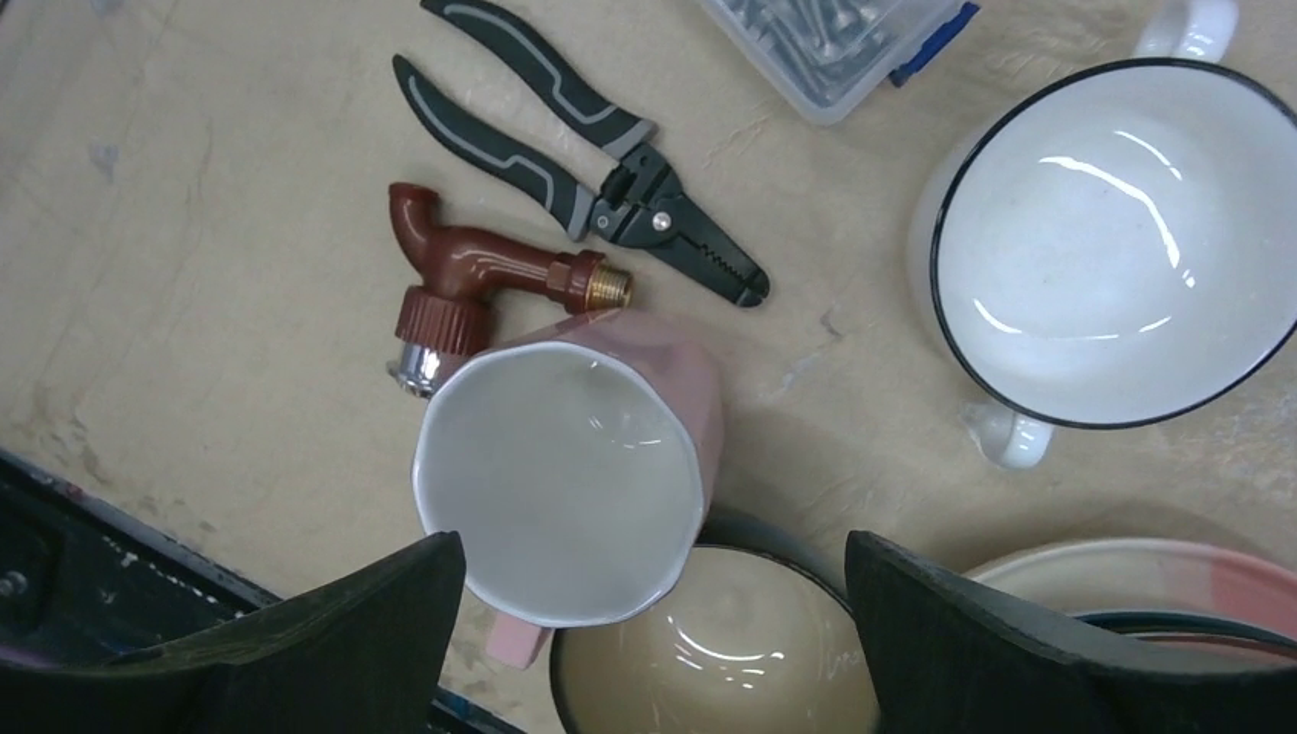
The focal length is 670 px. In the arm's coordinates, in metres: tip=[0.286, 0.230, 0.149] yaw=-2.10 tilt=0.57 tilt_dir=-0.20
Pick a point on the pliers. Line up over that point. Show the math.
Pliers: pixel (641, 213)
Going straight down, the gripper lands at: (717, 395)
Offset right in the image ≈ -0.029 m
Offset up in the image ≈ 0.075 m
Image right, in the arm's axes = (cos(yaw), sin(yaw)) = (cos(-2.10), sin(-2.10)) = (-0.505, -0.863)
Image up, in the arm's axes = (-sin(yaw), cos(yaw)) = (0.863, -0.505)
Move = offset right × image right + offset up × image up = -0.029 × (-0.505, -0.863) + 0.075 × (0.863, -0.505) = (0.079, -0.013) m
New position = tip + move = (0.286, 0.230) + (0.079, -0.013) = (0.365, 0.217) m
Distance to move = √(0.079² + (-0.013)²) = 0.080 m
Lined up before moving (within 0.02 m)? 0.080 ≥ 0.02, so no
